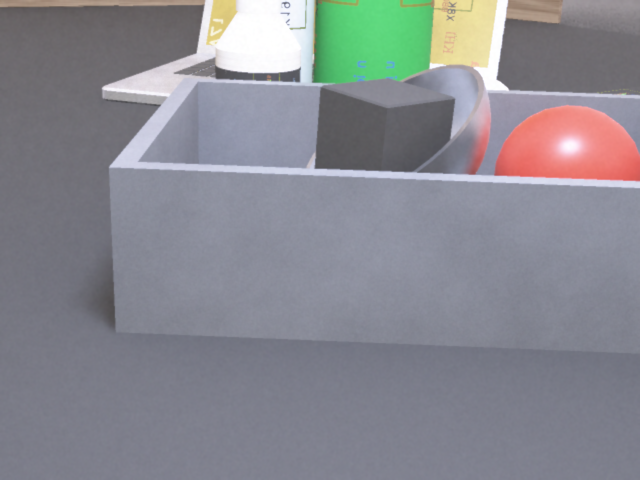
Query: The spot at (24, 478) is how far from the camera?
[1] 212 millimetres [2] 487 millimetres [3] 140 millimetres [4] 321 millimetres
Result: 4
Query: Tell me how far it is between the spot at (24, 478) and the block at (381, 125).
[1] 114 millimetres [2] 213 millimetres
Result: 2
Query: What is the distance between the spot at (340, 139) and the spot at (372, 330), measured point to point?
[1] 163 millimetres [2] 54 millimetres [3] 31 millimetres [4] 94 millimetres
Result: 4
Query: What's the depth to the block at (381, 125)?
[1] 1844 millimetres [2] 436 millimetres [3] 3794 millimetres [4] 896 millimetres
Result: 2
Query: Next: the spot at (372, 330) or the spot at (109, 254), which is closer to the camera?
[1] the spot at (372, 330) [2] the spot at (109, 254)
Result: 1
